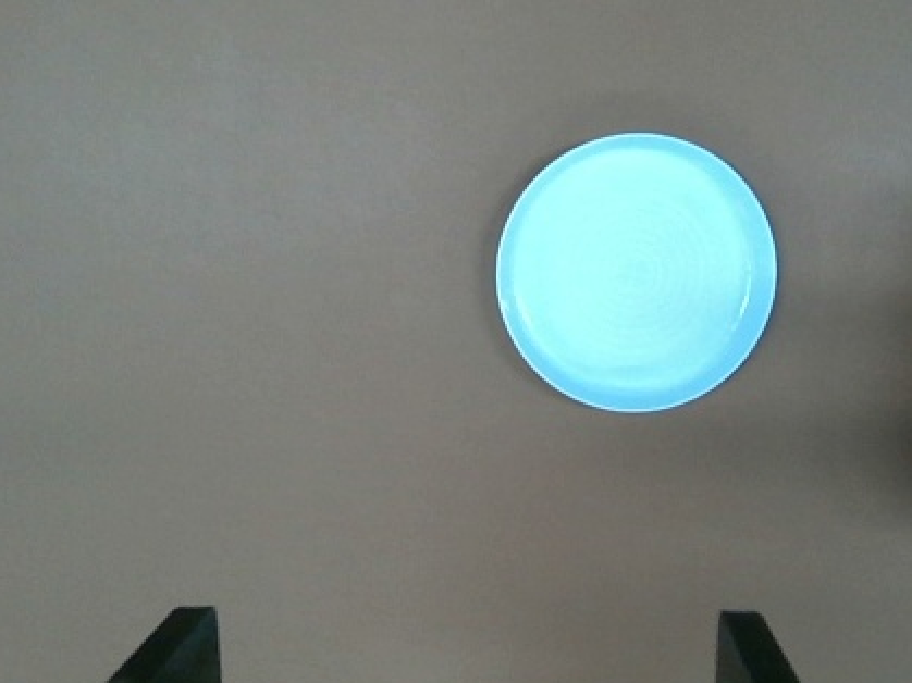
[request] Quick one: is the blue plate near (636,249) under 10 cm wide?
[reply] no
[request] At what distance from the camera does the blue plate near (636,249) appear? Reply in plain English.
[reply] The distance between the lens and the blue plate near (636,249) is 57.1 cm.
